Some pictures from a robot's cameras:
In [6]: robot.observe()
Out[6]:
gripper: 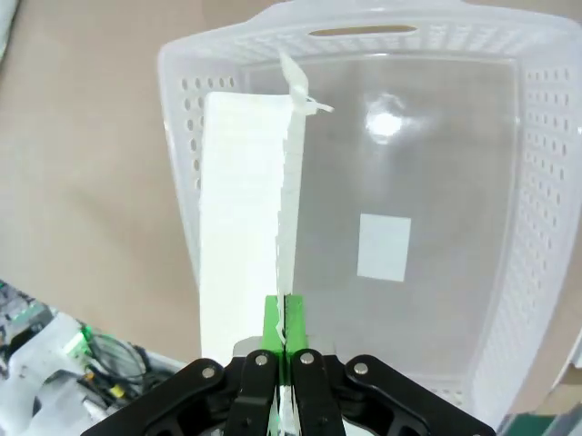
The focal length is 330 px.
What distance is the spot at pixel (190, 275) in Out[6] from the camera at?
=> Roughly 31.0 cm.
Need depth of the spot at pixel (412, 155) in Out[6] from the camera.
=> 20.0 cm, roughly.
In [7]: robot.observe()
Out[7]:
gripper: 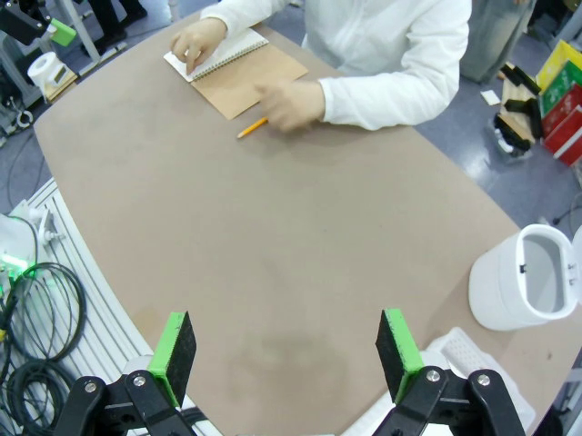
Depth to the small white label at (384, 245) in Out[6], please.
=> Its depth is about 22.9 cm.
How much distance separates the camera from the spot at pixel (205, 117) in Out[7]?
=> That's 59.2 cm.
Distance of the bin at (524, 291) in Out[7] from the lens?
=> Approximately 34.0 cm.
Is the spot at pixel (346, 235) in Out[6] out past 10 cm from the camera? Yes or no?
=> Yes.
